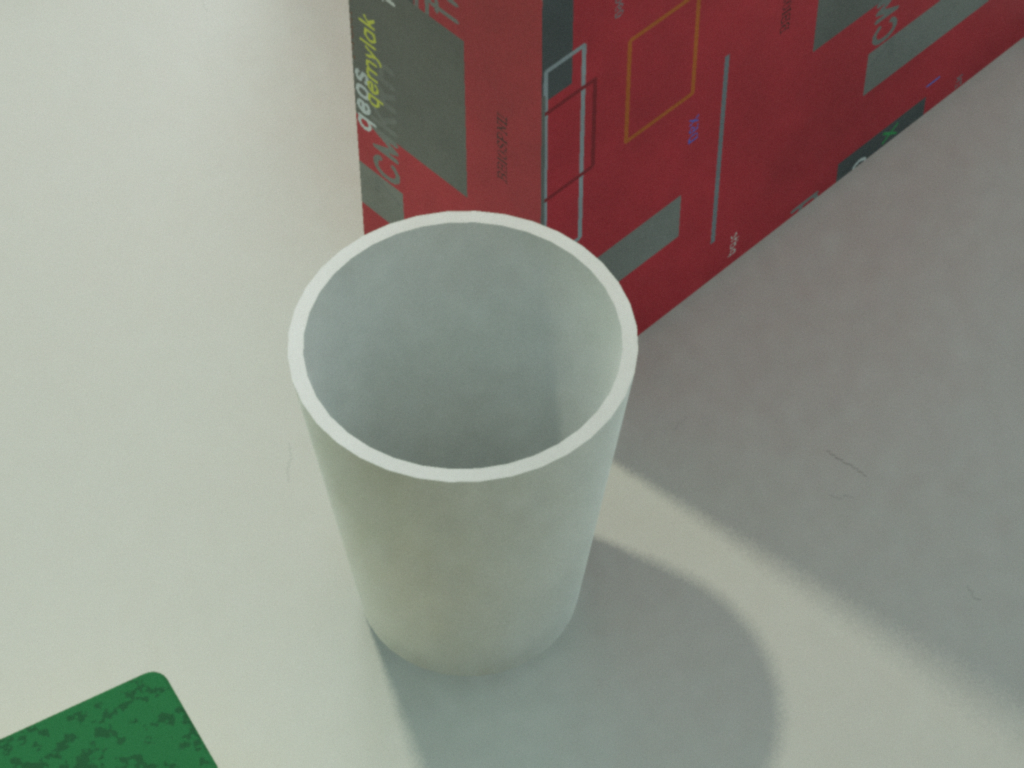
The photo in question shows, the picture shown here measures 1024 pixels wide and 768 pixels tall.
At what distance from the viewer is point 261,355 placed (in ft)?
2.170

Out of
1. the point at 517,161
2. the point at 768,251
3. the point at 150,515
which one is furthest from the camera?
the point at 768,251

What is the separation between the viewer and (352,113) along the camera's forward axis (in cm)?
71.0

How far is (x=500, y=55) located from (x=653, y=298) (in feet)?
0.342

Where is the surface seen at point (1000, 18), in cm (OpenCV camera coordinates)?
(12.2, -9.2, 70.8)

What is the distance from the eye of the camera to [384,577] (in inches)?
22.78

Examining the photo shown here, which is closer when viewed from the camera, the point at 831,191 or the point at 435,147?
the point at 435,147

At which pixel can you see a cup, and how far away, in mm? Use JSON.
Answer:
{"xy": [464, 391], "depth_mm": 608}

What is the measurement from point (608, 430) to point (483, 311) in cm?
5.6

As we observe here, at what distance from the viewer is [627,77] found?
589 mm

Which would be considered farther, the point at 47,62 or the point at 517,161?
the point at 47,62

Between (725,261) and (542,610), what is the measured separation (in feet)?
0.400

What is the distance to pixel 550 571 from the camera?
22.73 inches

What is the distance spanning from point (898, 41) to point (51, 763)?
269 mm

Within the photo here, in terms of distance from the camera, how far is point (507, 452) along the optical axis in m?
0.619

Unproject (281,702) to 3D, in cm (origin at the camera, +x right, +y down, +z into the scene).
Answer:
(-4.9, 6.8, 60.2)

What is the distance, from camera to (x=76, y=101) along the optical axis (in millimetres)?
713

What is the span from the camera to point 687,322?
66.7 centimetres
